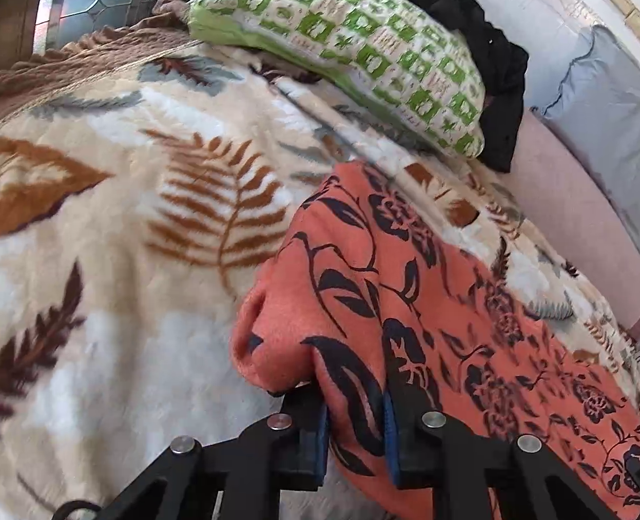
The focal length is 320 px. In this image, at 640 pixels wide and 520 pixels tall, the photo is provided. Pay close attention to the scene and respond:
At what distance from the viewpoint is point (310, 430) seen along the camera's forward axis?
7.6 cm

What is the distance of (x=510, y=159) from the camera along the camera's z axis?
1.626 feet

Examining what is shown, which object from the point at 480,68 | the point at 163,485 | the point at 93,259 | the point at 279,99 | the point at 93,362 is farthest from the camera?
the point at 480,68

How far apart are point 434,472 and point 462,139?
456mm

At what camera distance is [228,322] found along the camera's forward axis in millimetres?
167

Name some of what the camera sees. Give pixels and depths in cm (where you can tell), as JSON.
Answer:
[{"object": "grey pillow", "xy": [624, 132]}, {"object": "black cloth", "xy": [479, 54], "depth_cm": 45.1}, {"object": "green-and-white checked cushion", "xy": [351, 43], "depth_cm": 35.1}, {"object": "small garment", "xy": [453, 295]}, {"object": "cream blanket", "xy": [95, 234], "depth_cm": 15.2}]

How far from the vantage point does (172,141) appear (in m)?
0.24

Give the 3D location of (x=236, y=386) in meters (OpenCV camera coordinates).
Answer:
(-0.044, 0.064, 0.148)

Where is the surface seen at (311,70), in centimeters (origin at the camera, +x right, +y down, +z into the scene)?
(-1.8, -28.1, 40.7)

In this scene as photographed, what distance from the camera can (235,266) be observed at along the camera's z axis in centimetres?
19.6

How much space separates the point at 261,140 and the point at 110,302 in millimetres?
215

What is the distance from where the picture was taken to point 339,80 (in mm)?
411

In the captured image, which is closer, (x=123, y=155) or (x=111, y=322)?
(x=111, y=322)

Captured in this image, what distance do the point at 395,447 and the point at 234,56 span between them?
49.0 cm

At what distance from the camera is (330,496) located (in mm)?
131

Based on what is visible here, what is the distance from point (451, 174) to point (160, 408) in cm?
52.3

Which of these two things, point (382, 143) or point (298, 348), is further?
point (382, 143)

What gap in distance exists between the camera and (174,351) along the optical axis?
14.2 cm
